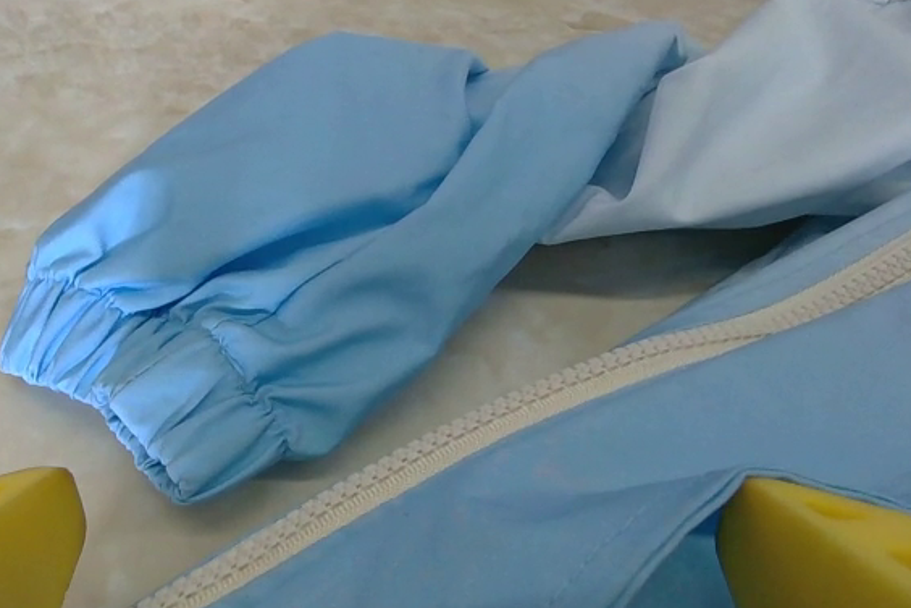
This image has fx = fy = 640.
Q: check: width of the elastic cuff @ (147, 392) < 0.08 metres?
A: yes
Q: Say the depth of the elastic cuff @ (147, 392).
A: Somewhere near 151 millimetres.
